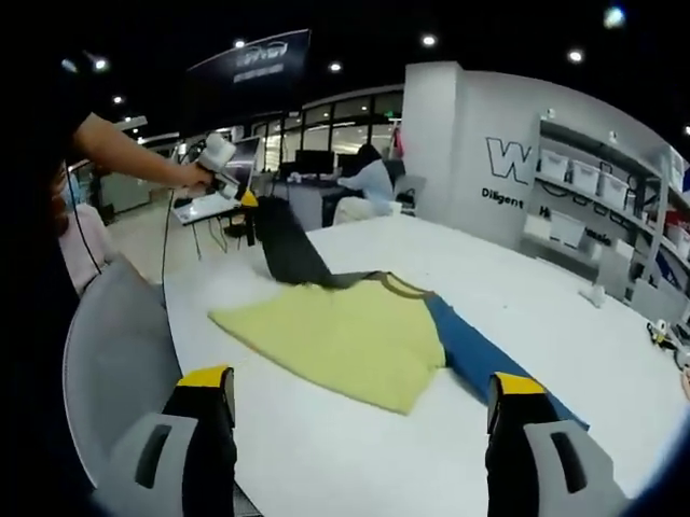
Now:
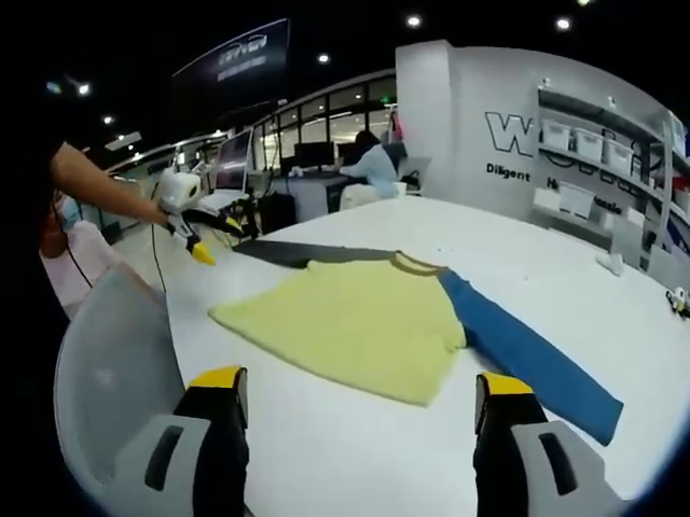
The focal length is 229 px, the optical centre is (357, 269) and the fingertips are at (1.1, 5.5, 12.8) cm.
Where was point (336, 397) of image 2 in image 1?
[325, 401]
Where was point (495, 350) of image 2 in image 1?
[471, 371]
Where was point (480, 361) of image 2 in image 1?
[456, 380]
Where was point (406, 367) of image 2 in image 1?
[391, 380]
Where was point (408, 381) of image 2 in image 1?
[391, 392]
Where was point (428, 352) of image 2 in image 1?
[410, 368]
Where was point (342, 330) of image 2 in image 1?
[334, 342]
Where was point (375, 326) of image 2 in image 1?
[364, 342]
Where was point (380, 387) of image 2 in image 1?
[364, 395]
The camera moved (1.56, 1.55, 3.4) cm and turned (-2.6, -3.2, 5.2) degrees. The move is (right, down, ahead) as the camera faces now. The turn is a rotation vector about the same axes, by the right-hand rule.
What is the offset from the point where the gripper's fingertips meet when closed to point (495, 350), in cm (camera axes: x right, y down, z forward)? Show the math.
Match in image 1: (471, 371)
Lens distortion: too large to triangulate
Depth: about 25.3 cm
Right of the camera: about 18.5 cm
Down from the camera: about 10.9 cm
From the fingertips = (right, down, depth) - fingertips = (18.5, 10.9, 25.3) - (1.1, 5.5, 12.8) = (17.4, 5.4, 12.5) cm
Would the fingertips close on that exact spot? no
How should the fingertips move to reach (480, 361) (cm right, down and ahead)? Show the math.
Match in image 1: (456, 380)
Lens distortion: too large to triangulate
Depth: about 25.1 cm
Right of the camera: about 16.0 cm
Down from the camera: about 12.0 cm
From the fingertips = (right, down, depth) - fingertips = (16.0, 12.0, 25.1) - (1.1, 5.5, 12.8) = (14.9, 6.5, 12.3) cm
Would the fingertips close on that exact spot? no
